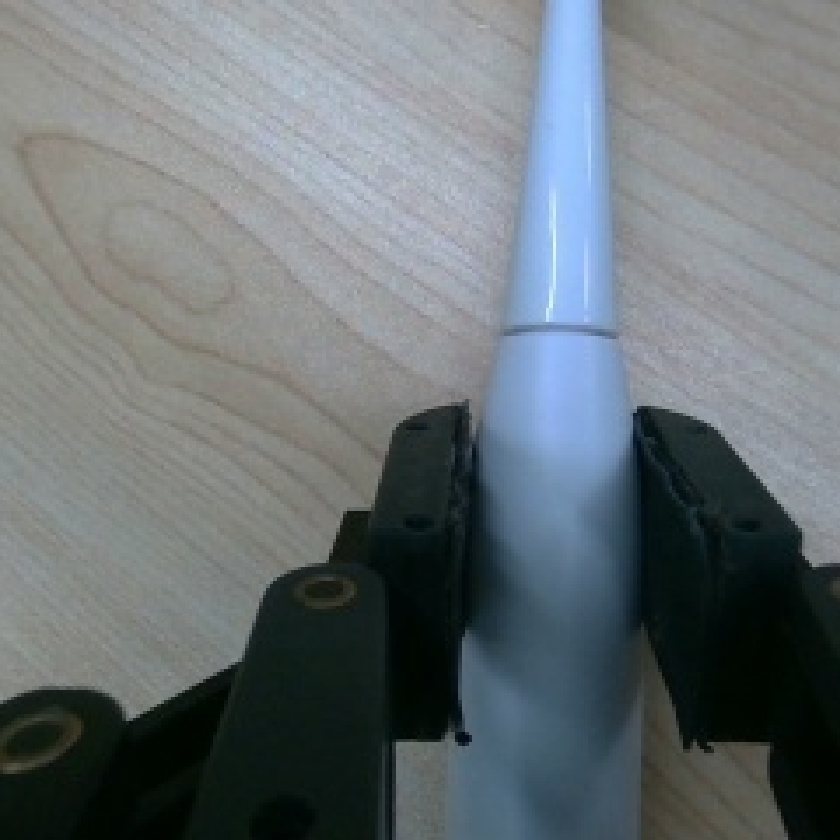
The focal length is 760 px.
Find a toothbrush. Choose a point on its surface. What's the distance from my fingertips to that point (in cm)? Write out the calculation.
Where the fingertips would meet: at (545, 463), depth ≈ 11.2 cm
Toothbrush: at (551, 509), depth ≈ 8.2 cm
Ahead = object depth - fingertip depth = 8.2 - 11.2 = -3.0 cm
Right of the fingertips ≈ -0.2 cm
Down from the fingertips ≈ 0.3 cm
Distance = sqrt(ahead^2 + right^2 + down^2) = sqrt((-3.0)^2 + (-0.2)^2 + 0.3^2) = 3.0 cm
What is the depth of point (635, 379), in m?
0.113
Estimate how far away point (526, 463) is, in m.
0.084
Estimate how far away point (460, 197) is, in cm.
11.7
